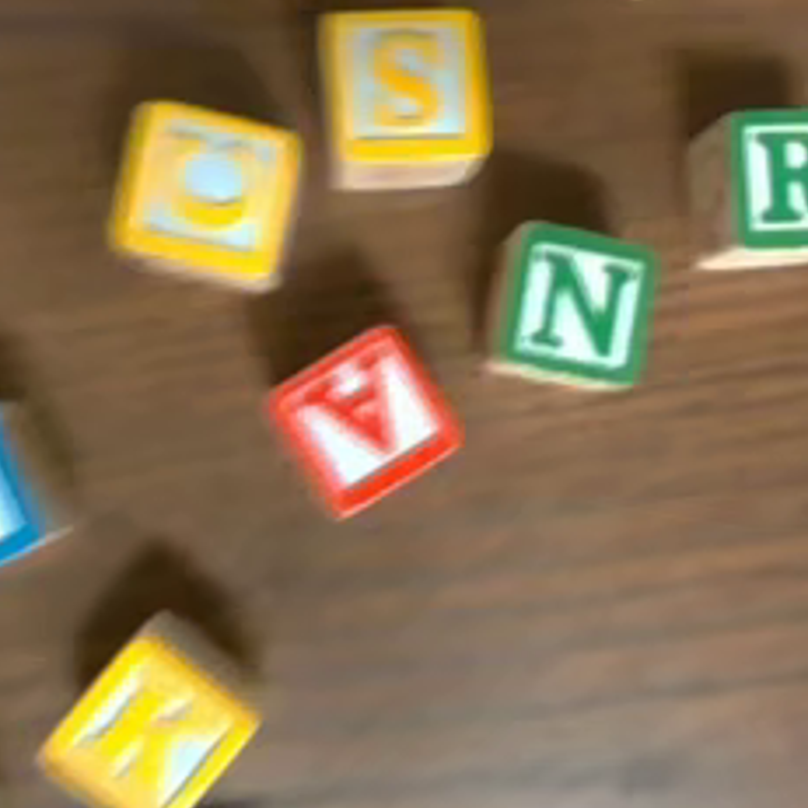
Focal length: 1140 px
The range from the camera to the yellow-edged cube located at x=400, y=57 is 0.227 meters.
The breadth of the yellow-topped cube located at x=215, y=169 is about 0.033 meters.
The distance between the lens and the yellow-topped cube located at x=215, y=169 is 0.221 meters.
